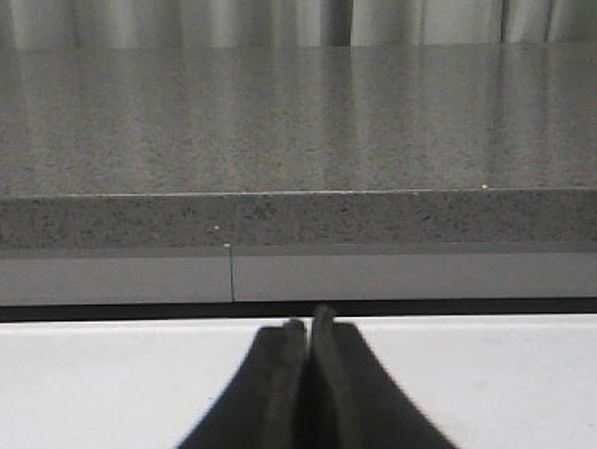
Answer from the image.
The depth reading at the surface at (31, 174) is 56 centimeters.
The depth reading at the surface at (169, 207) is 52 centimeters.
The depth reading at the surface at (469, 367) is 48 centimeters.
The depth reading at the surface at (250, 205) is 51 centimeters.
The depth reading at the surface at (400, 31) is 111 centimeters.
